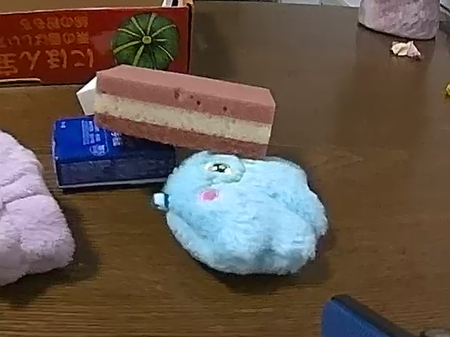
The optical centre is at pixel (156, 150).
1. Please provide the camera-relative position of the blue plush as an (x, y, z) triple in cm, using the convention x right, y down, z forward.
(4.5, 2.2, 26.0)
